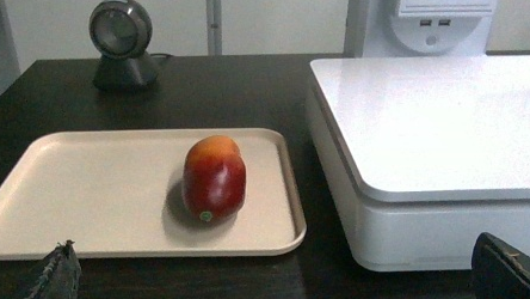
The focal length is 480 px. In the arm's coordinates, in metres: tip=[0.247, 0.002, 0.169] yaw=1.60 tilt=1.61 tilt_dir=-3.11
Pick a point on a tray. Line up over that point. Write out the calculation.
Tray: at (76, 195)
Going straight down, the gripper lands: below the image
Error right in the image ≈ -0.167 m
Error up in the image ≈ 0.339 m
Image right, in the arm's axes = (cos(yaw), sin(yaw)) = (cos(1.60), sin(1.60)) = (-0.029, 1.000)
Image up, in the arm's axes = (-sin(yaw), cos(yaw)) = (-1.000, -0.029)
Move = error right × image right + error up × image up = -0.167 × (-0.029, 1.000) + 0.339 × (-1.000, -0.029) = (-0.334, -0.177) m
Goal = tip + move = (0.247, 0.002) + (-0.334, -0.177) = (-0.087, -0.175) m
Length of the move = √((-0.334)² + (-0.177)²) = 0.378 m
Lined up already (within 0.02 m)? 0.378 ≥ 0.02, so no
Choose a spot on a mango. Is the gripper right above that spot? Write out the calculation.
Mango: at (215, 177)
Going straight down, the gripper lands: below the image
Error right in the image ≈ -0.023 m
Error up in the image ≈ 0.290 m
Image right, in the arm's axes = (cos(yaw), sin(yaw)) = (cos(1.60), sin(1.60)) = (-0.029, 1.000)
Image up, in the arm's axes = (-sin(yaw), cos(yaw)) = (-1.000, -0.029)
Move = error right × image right + error up × image up = -0.023 × (-0.029, 1.000) + 0.290 × (-1.000, -0.029) = (-0.289, -0.031) m
Goal = tip + move = (0.247, 0.002) + (-0.289, -0.031) = (-0.042, -0.029) m
Length of the move = √((-0.289)² + (-0.031)²) = 0.291 m
Lined up (within 0.02 m)? 0.291 ≥ 0.02, so no
